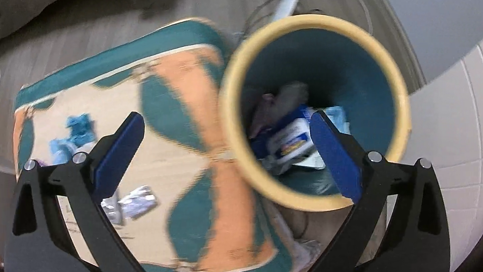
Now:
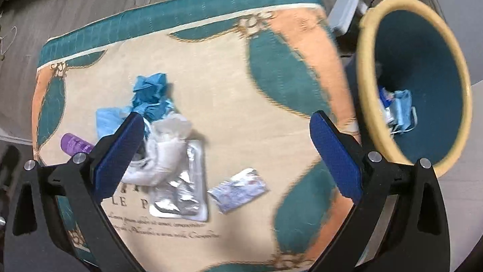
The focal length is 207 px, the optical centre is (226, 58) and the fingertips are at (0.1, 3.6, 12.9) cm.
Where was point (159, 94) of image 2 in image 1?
[85, 128]
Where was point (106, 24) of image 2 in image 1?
[55, 76]
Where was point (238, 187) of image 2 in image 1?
[136, 199]
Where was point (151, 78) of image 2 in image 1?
[78, 118]
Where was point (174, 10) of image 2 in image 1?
[96, 64]
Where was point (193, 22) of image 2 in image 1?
[106, 73]
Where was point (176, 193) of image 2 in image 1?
[101, 202]
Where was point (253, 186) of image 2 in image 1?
[147, 199]
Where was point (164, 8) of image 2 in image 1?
[90, 62]
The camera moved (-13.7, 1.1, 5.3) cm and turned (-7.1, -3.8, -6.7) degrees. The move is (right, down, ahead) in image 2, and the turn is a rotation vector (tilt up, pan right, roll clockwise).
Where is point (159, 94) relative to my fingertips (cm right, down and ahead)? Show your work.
In image 1: (85, 128)
Lens distortion: too large to triangulate
Estimated depth: about 22.4 cm
Right of the camera: about -7.6 cm
Down from the camera: about 4.1 cm
From the fingertips = (right, down, depth) - fingertips = (-7.6, 4.1, 22.4) - (0.1, 3.6, 12.9) = (-7.7, 0.5, 9.5) cm
Between the fingers? no
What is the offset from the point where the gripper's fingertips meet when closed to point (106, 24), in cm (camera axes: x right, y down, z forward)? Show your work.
In image 1: (55, 76)
Lens distortion: too large to triangulate
Estimated depth: about 28.3 cm
Right of the camera: about -19.1 cm
Down from the camera: about -5.4 cm
From the fingertips = (right, down, depth) - fingertips = (-19.1, -5.4, 28.3) - (0.1, 3.6, 12.9) = (-19.2, -9.0, 15.4) cm
Between the fingers? no
